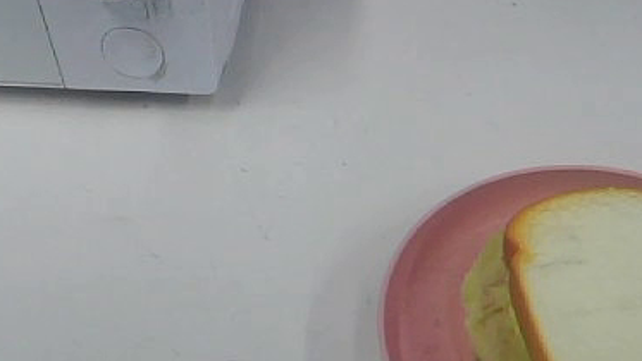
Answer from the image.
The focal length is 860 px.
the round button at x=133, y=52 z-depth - 19.5 inches
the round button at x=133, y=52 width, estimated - 1.4 inches
